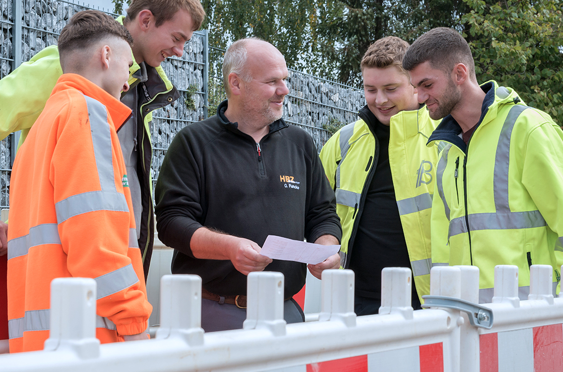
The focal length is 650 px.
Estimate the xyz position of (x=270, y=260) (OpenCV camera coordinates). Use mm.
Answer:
(-40, 268, 2352)

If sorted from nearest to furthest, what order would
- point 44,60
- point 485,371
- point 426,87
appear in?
point 485,371 → point 44,60 → point 426,87

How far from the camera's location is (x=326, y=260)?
2.74m

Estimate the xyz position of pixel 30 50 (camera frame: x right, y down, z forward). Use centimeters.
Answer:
(-275, -149, 710)

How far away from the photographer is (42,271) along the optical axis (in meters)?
1.80

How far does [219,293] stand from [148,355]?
1714 millimetres

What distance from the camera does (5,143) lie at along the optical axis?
6.78 m

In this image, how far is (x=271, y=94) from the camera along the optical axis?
292cm

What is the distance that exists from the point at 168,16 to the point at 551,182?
1.86 m

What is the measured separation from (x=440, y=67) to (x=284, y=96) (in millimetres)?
728

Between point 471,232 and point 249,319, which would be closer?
point 249,319

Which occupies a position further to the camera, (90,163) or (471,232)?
(471,232)

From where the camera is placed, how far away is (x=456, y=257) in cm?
275

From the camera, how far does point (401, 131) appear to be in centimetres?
332

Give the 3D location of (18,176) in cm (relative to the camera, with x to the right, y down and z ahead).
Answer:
(-81, -3, 200)

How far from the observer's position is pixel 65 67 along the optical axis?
2.24 meters

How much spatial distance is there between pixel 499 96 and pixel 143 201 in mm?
1583

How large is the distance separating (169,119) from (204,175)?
5.71 meters

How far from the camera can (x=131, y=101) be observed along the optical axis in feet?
9.66

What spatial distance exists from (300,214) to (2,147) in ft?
16.0

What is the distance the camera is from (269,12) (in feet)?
56.9

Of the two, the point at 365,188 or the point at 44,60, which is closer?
the point at 44,60

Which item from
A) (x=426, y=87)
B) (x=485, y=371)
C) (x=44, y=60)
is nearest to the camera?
(x=485, y=371)
